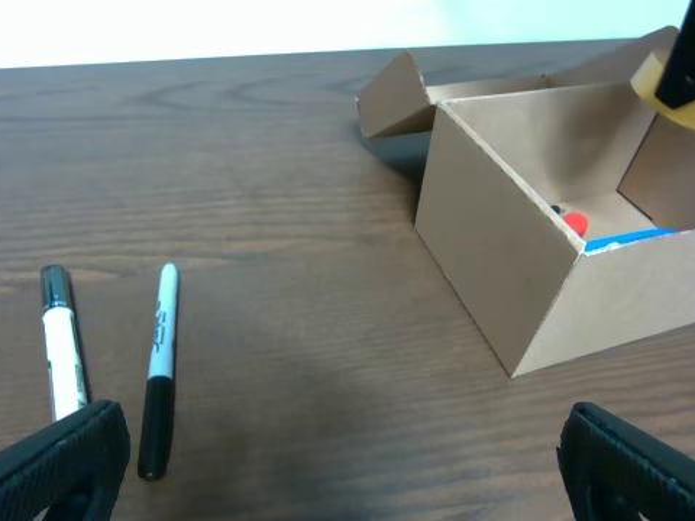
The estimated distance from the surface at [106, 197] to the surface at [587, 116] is 361 mm.
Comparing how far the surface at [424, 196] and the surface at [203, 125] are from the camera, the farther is the surface at [203, 125].
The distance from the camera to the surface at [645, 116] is 347 mm.
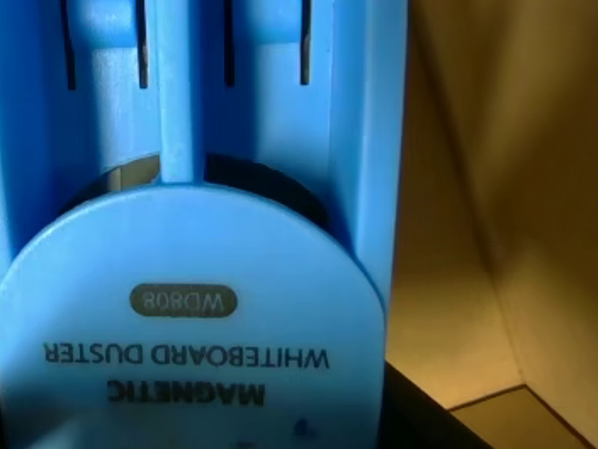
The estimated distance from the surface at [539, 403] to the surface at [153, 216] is 199 mm.
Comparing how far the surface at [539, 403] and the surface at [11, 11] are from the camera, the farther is the surface at [539, 403].
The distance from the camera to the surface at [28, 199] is 69 mm.
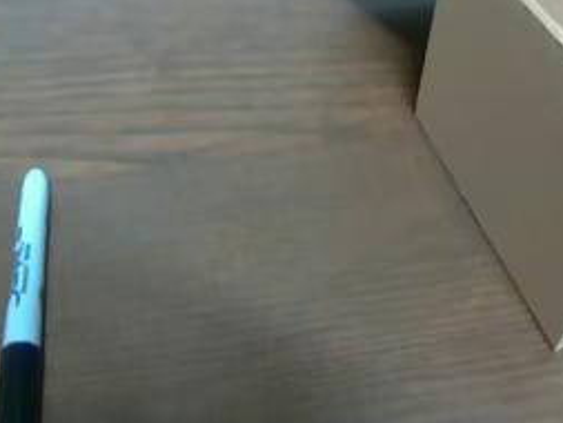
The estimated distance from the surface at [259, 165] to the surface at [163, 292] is 77 mm.
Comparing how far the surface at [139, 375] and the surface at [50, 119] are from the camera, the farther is the surface at [50, 119].
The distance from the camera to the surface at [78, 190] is 310 mm.
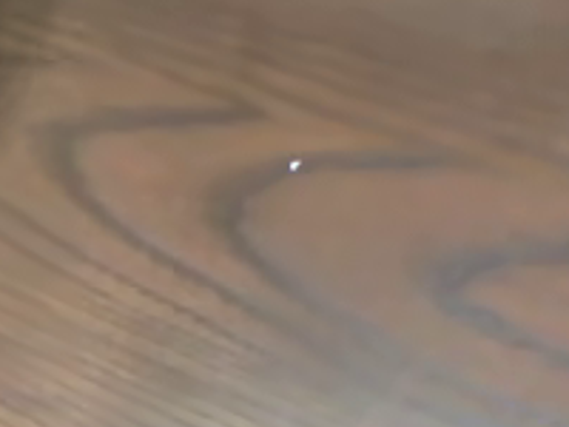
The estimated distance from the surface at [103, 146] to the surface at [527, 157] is 189 mm.
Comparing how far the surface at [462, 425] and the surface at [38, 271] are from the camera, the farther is the surface at [38, 271].
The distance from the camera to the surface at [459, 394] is 336 mm.
